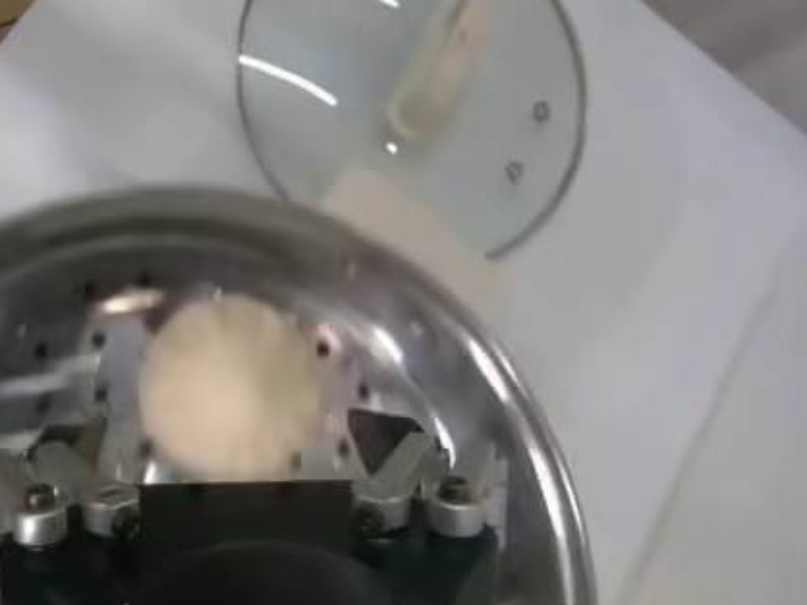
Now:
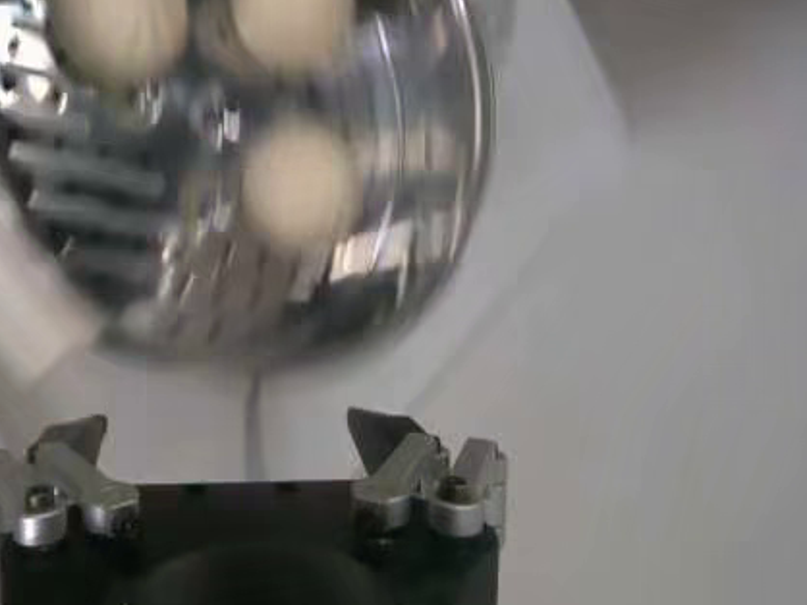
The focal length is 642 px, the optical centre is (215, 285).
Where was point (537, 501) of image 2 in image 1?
out of view
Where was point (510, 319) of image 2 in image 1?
[706, 543]
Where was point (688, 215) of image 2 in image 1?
out of view
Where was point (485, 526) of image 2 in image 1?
on the gripper
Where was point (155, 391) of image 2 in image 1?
out of view
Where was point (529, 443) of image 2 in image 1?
out of view
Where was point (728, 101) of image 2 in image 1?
out of view
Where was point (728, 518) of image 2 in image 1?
out of view
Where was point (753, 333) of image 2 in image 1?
out of view
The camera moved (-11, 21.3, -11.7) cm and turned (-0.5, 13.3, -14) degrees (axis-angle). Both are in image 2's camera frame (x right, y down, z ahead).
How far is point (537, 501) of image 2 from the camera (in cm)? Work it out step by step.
Match in image 1: out of view, so can't triangulate
Depth by eye ≈ 63.6 cm
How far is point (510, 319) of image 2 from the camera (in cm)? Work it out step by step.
Match in image 1: (706, 543)
Lens distortion: small
Corrected for the turn = (706, 543) rotated by (0.5, -13.3, 14) degrees = (439, 587)
Shift in y = 587 - 319 = 268 px
Pixels from centre = 587 - 285 = 302 px
Depth = (focal length × move down - pixels from centre × move ahead) / shift = (642 × 21.3 - 302 × (-11.7)) / 268 = (13674.6 - (-3533.4)) / 268 = 17208 / 268 = 64.2 cm
